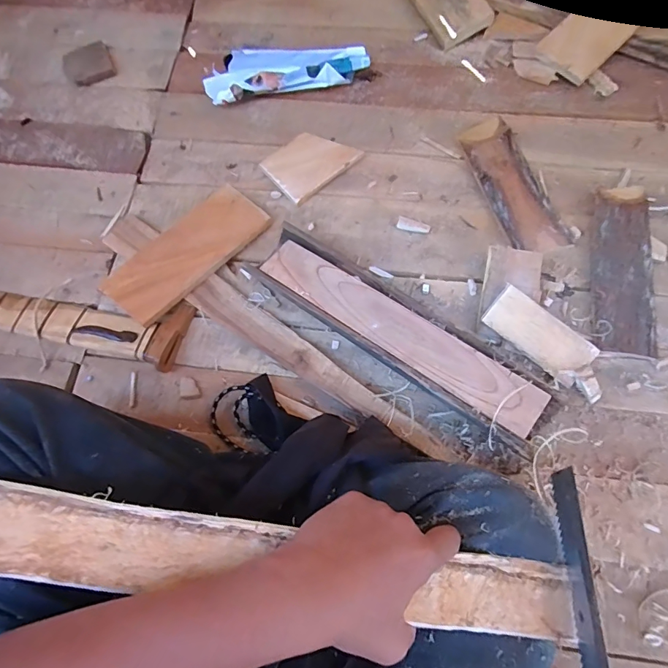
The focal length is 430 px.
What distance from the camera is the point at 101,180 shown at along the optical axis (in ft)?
2.289

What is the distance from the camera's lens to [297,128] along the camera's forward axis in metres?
0.720

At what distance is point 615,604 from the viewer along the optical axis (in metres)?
0.472

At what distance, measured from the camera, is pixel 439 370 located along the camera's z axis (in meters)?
0.515

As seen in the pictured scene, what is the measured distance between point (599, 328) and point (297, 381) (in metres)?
0.404

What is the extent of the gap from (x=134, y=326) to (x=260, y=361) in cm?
17.6

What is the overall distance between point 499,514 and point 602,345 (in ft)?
1.096

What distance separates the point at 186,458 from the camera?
0.387 metres

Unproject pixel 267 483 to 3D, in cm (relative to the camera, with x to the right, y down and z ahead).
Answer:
(-5.9, 13.2, 38.3)

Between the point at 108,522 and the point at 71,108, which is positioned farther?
the point at 71,108

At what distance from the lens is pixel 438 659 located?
30.9cm

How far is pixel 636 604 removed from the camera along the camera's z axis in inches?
18.69

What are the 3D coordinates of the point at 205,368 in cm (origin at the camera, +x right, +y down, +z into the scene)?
(-17.7, 4.8, 59.7)

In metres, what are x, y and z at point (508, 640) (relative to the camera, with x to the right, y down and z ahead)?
(0.126, 0.221, 0.312)

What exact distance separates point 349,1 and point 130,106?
0.453 m

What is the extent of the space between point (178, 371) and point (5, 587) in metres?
0.312

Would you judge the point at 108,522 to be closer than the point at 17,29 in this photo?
Yes

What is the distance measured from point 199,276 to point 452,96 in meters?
0.520

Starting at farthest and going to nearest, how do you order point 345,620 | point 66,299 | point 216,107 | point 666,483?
point 216,107, point 66,299, point 666,483, point 345,620

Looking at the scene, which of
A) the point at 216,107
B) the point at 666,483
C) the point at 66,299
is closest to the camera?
the point at 666,483

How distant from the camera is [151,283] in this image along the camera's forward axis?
0.595 metres

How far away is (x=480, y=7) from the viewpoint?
74.9 cm

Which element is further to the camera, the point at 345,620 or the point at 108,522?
the point at 108,522
